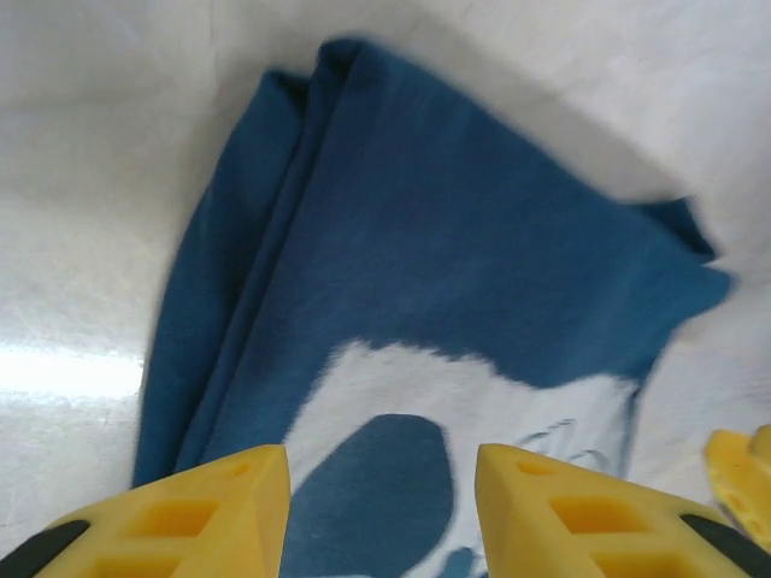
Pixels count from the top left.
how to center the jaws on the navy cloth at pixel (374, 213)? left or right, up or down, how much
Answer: 0.2 centimetres to the left, then 3.8 centimetres up
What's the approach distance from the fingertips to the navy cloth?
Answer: 4.5 centimetres
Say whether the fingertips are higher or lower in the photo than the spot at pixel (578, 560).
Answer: higher
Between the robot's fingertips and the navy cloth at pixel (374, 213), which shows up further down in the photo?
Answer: the robot's fingertips
